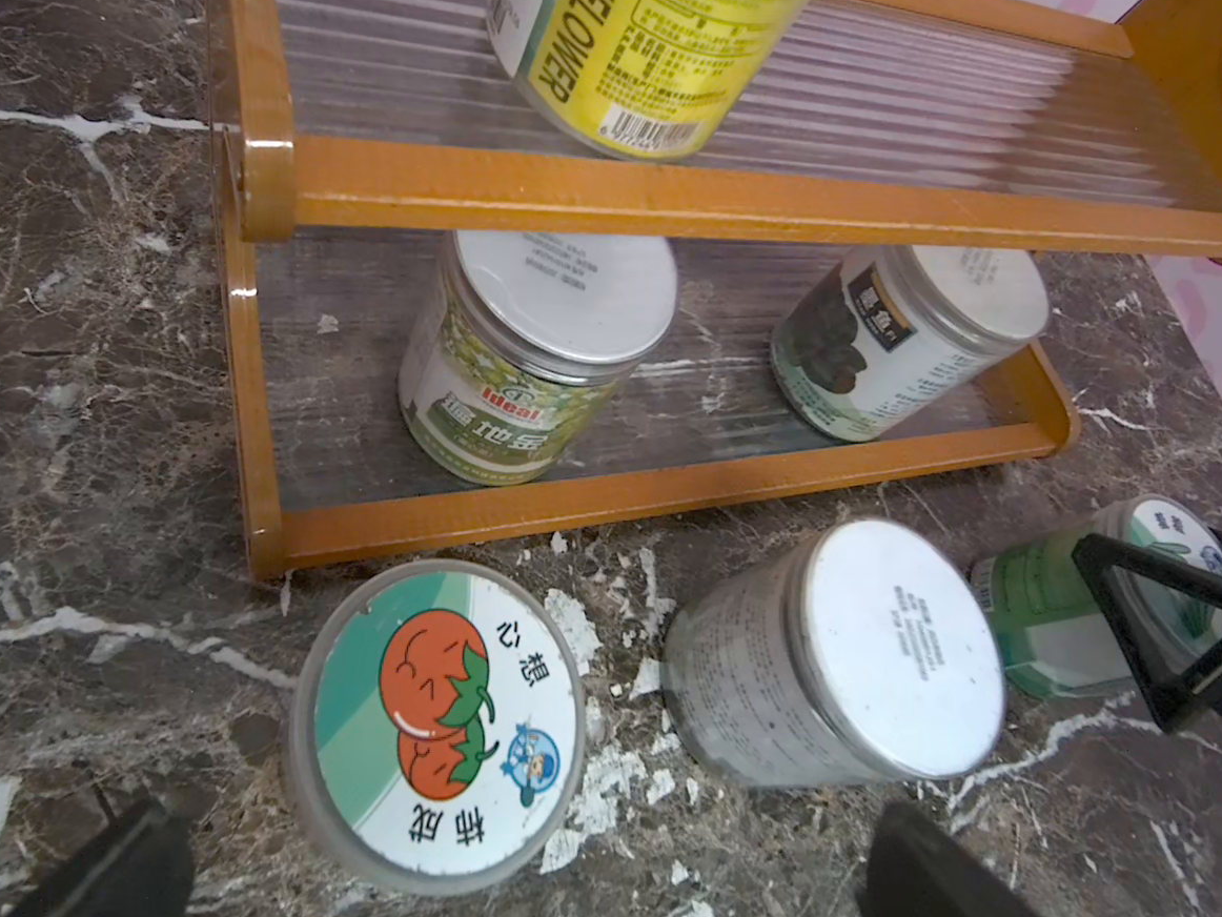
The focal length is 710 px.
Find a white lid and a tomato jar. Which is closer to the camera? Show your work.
White lid: at (582, 296), depth ≈ 23.6 cm
Tomato jar: at (434, 734), depth ≈ 19.3 cm
Depths: 19.3 < 23.6
Closer to the camera: tomato jar
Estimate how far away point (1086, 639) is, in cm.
34.6
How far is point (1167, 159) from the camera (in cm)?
35.5
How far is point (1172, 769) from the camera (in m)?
0.40
